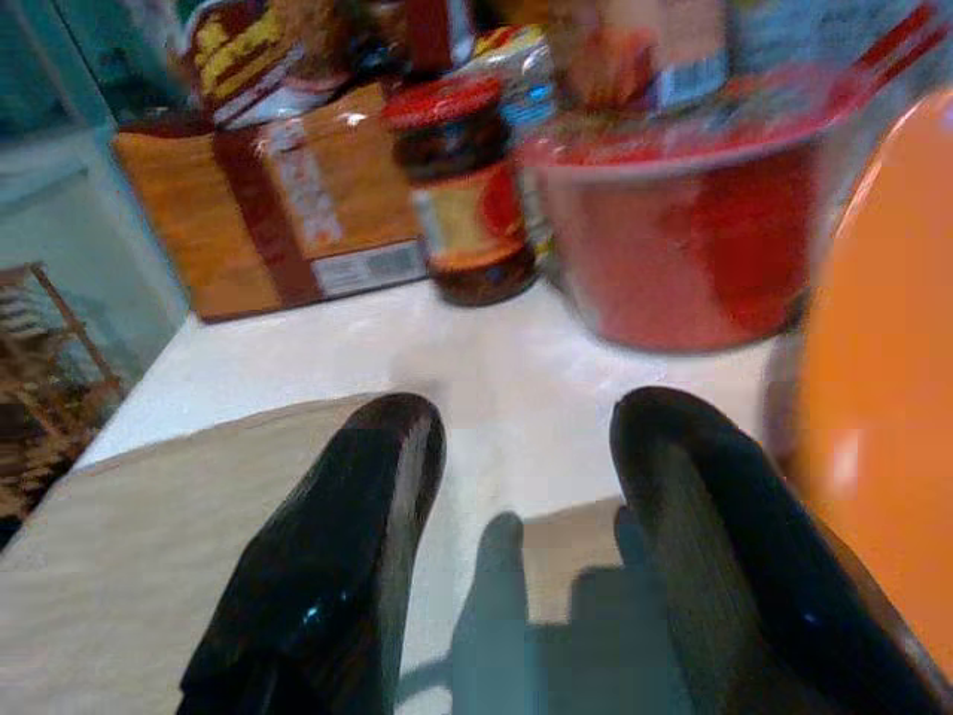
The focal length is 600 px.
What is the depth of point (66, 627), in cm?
20.3
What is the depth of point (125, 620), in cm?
20.0
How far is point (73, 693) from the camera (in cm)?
18.0
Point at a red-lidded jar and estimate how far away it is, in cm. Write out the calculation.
Location: (448, 125)
Edges: (437, 80), (482, 304)
Apparent size = √((482 − 437)² + (304 − 80)²) = 228 px
Real size ≈ 12.1 cm
Distance from the camera = focal length × real size ÷ apparent size = 600 × 12.1 ÷ 228 = 31.8 cm
